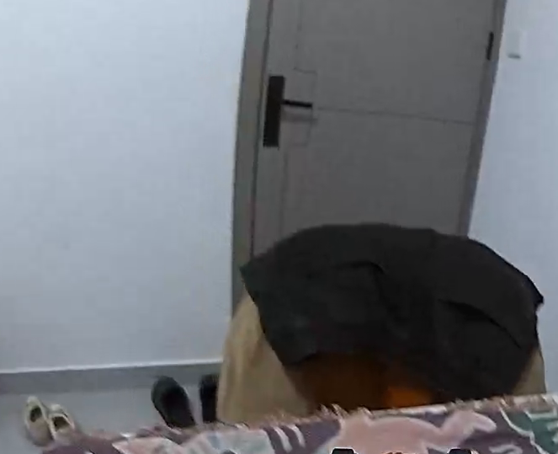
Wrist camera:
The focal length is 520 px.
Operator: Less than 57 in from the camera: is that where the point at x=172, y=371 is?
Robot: No.
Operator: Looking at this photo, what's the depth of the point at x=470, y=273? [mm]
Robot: 792 mm.
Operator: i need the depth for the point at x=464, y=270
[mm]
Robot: 795 mm.
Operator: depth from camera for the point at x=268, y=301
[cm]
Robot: 75.3 cm.
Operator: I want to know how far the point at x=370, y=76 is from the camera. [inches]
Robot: 66.2 in.
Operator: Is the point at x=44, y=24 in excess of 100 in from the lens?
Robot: No.
